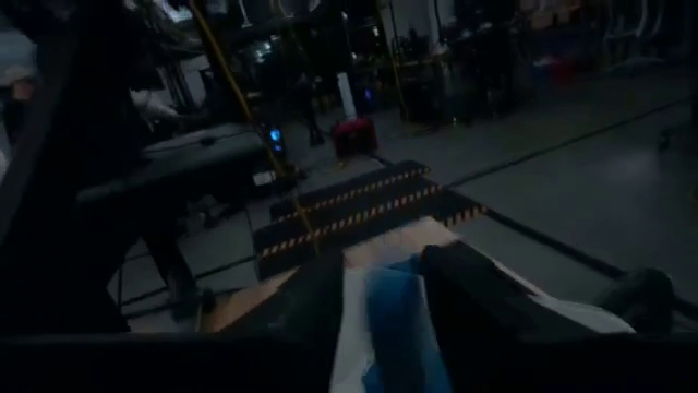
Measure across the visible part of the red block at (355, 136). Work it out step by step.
Physical size ≈ 46.5 cm
Opposite edges: (334, 142), (374, 132)
Size in the image = sqrt((374 - 334)^2 + (142 - 132)^2) = 41 px
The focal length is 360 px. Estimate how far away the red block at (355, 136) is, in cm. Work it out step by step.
Distance from the camera = focal length * physical size / size in the image = 360 * 46.5 / 41 = 408.3 cm
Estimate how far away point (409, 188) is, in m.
2.783
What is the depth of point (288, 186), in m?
0.927
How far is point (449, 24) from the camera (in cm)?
420.5
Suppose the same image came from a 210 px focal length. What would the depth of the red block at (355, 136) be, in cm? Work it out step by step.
Distance from the camera = focal length * physical size / size in the image = 210 * 46.5 / 41 = 238.2 cm
